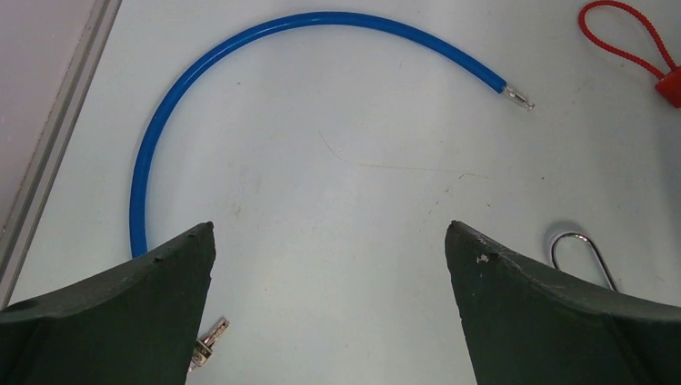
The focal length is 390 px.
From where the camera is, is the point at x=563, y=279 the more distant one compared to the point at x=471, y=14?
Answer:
No
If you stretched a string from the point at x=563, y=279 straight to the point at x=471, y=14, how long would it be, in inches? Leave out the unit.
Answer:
15.1
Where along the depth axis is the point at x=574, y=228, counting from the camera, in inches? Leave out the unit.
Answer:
14.0
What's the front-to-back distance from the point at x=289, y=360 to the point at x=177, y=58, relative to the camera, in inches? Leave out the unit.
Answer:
2.4
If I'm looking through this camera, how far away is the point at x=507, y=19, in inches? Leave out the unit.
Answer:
15.9
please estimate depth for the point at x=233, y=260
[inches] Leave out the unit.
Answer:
13.3
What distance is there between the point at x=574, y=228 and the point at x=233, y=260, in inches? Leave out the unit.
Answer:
12.0
